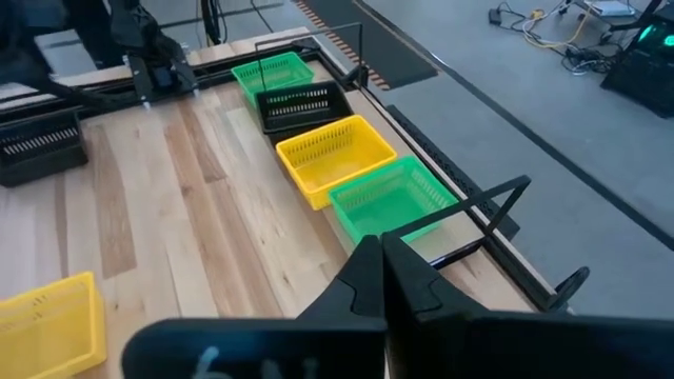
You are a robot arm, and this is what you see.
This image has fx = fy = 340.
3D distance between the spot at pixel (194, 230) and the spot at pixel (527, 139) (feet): 7
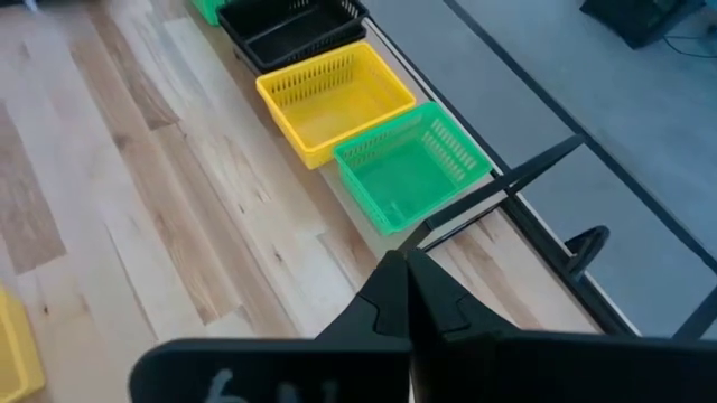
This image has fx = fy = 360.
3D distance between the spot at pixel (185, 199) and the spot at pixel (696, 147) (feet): 8
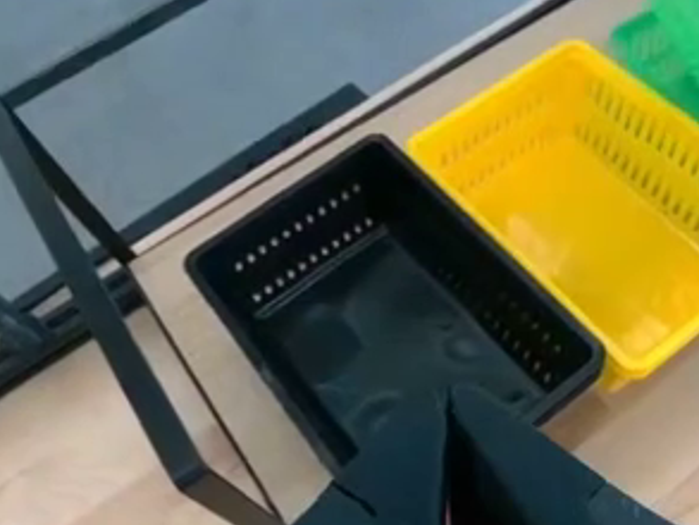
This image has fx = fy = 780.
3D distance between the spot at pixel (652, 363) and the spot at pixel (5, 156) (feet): 1
